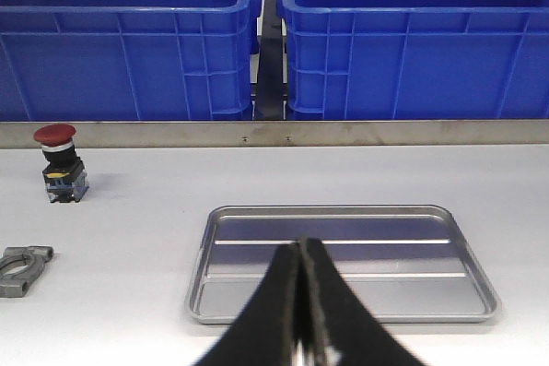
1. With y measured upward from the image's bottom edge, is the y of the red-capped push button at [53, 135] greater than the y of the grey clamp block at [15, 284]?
Yes
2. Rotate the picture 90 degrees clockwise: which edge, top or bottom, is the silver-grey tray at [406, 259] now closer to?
Bottom
